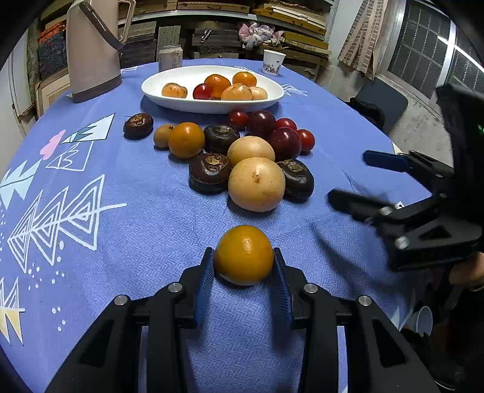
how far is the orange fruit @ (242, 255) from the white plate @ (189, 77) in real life 40.8 cm
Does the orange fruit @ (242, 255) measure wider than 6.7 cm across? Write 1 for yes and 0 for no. 0
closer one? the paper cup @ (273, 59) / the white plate the white plate
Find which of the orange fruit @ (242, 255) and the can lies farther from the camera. the can
